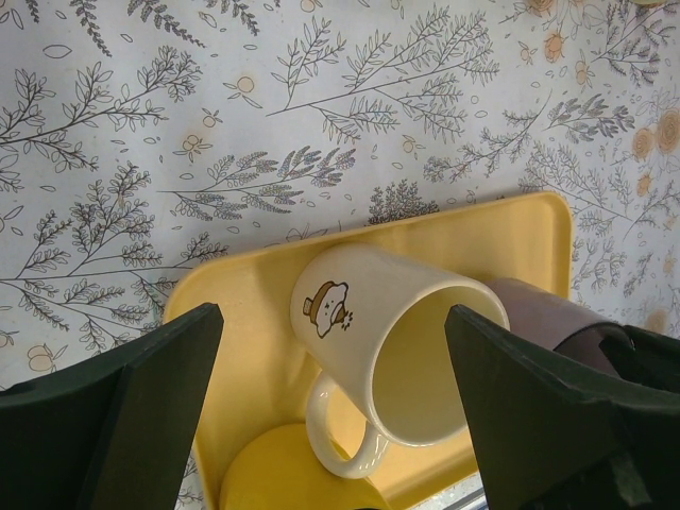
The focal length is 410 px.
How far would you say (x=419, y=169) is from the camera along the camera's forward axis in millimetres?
272

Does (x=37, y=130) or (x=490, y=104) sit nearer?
(x=37, y=130)

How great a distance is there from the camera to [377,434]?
190 mm

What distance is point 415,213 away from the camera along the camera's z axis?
278 mm

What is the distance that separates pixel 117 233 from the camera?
0.204m

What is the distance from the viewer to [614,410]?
5.9 cm

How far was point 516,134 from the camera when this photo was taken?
0.303m

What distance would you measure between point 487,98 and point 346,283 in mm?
177

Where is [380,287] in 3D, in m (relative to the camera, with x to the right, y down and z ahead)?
(0.017, 0.012, 0.185)

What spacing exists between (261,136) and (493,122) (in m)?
0.168

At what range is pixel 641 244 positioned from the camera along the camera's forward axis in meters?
0.400

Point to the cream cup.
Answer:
(393, 340)

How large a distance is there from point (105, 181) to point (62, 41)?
0.061 m

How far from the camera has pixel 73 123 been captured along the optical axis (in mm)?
187

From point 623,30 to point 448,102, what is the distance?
7.31 inches

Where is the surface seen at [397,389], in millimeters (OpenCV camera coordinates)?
(29, 67, 215)

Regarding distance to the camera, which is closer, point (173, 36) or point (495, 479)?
point (495, 479)

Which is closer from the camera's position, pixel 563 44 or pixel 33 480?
pixel 33 480
